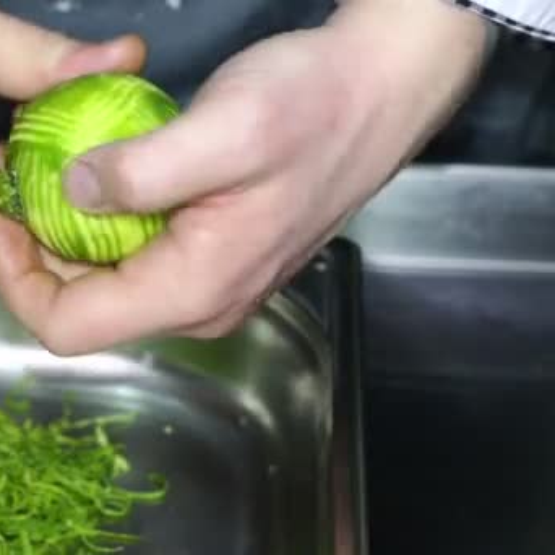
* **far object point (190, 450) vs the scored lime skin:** Point (190, 450).
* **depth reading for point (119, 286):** 66.1 centimeters.
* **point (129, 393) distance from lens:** 78.6 centimeters.
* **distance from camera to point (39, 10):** 82.3 centimeters.
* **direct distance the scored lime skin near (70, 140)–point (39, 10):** 17.1 centimeters.
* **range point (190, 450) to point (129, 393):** 3.6 centimeters.
